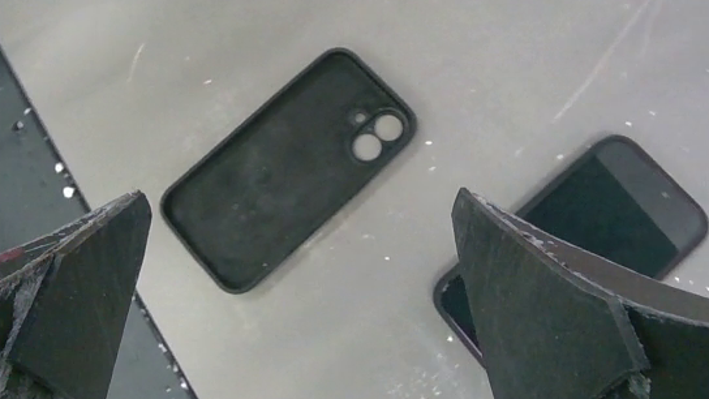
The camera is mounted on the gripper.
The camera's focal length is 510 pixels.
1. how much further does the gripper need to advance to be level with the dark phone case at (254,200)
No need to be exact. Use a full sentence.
Looking down the gripper's axis, the fingertips are behind the dark phone case at (254,200) by 84 millimetres.
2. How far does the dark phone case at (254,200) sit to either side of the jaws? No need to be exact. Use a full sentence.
Laterally, the dark phone case at (254,200) lies away from the gripper tips by 31 millimetres left.
